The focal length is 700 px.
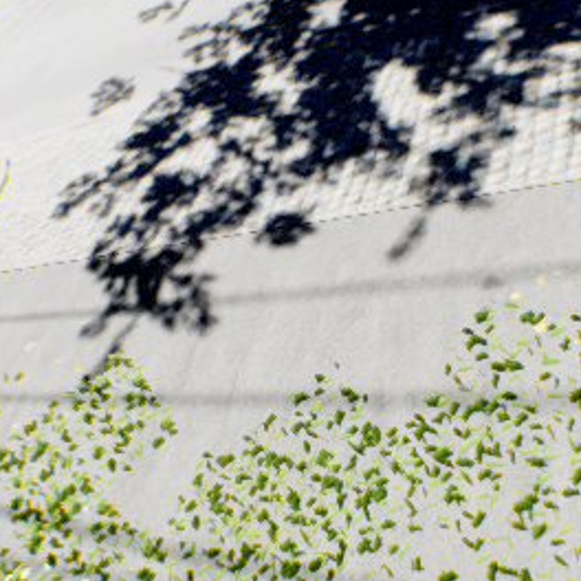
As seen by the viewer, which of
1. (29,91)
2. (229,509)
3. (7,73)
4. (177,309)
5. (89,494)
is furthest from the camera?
(7,73)

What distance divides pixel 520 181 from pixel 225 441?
324 cm

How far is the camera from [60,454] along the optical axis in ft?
20.5

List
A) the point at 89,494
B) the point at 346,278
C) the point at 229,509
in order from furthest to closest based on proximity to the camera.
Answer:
the point at 346,278 → the point at 89,494 → the point at 229,509

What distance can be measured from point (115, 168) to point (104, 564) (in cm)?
622

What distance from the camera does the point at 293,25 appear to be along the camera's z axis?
10.8 m

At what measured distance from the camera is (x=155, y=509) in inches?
208

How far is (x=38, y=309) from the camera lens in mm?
8385

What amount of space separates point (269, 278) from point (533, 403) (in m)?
3.00

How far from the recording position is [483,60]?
24.3 ft

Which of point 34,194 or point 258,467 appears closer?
point 258,467

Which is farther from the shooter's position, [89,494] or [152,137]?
[152,137]

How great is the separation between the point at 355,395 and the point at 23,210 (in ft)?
24.0

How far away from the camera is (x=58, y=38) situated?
17234 millimetres

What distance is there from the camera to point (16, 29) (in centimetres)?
2015

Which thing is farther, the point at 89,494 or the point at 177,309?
the point at 177,309

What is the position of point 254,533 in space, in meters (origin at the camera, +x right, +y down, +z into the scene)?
(-0.23, 1.63, 4.63)

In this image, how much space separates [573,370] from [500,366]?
0.46m

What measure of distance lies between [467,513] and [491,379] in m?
1.00

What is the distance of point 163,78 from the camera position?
38.7 feet

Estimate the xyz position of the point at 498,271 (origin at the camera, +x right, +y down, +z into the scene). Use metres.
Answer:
(1.60, -0.13, 5.28)

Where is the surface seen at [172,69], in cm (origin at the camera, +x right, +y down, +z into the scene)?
(-186, -355, 1190)

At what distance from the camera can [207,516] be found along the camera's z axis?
4.91 meters
